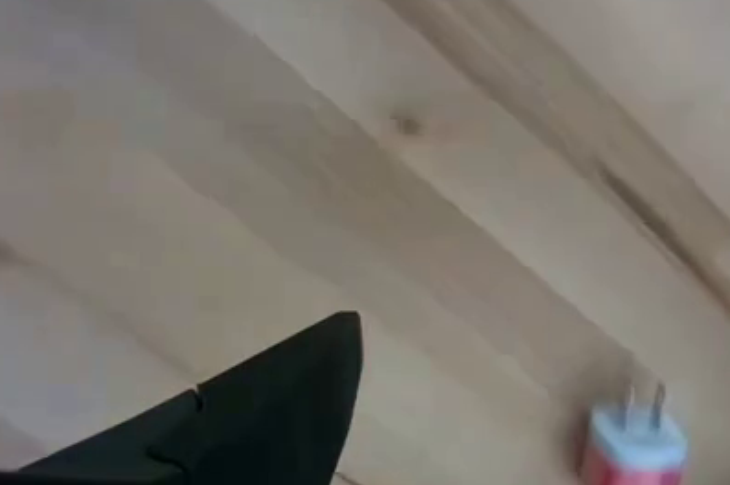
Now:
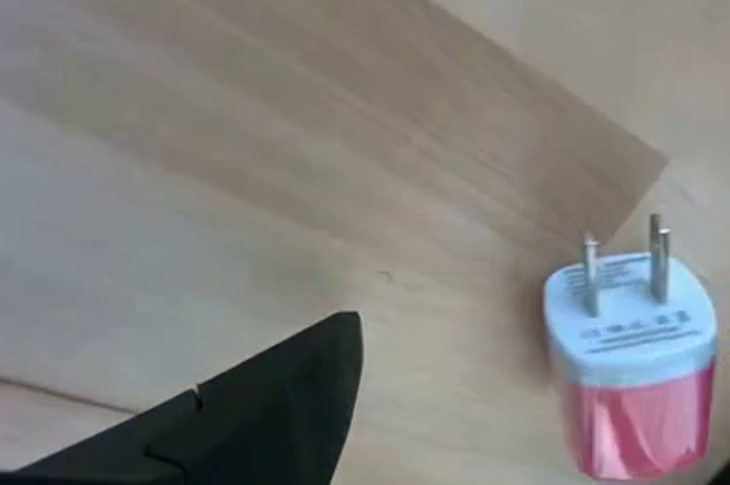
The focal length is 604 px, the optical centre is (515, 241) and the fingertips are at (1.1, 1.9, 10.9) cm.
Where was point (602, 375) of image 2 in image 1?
[624, 458]
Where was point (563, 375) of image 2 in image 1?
[596, 460]
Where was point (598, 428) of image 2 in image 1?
out of view
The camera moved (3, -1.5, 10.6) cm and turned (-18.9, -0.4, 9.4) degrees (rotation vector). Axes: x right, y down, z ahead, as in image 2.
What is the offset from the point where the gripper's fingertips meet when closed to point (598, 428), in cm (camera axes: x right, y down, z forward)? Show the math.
In image 1: out of view, so can't triangulate
Depth by eye ~ 11.1 cm
Right of the camera = (x - centre x) * depth / focal length = (598 - 515) * 11.1 / 604 = 1.5 cm
Down from the camera = (y - centre y) * depth / focal length = (428 - 241) * 11.1 / 604 = 3.4 cm
From the fingertips = (right, down, depth) - fingertips = (1.5, 3.4, 11.1) - (1.1, 1.9, 10.9) = (0.4, 1.5, 0.2) cm
Would closing now pinch that exact spot? maybe
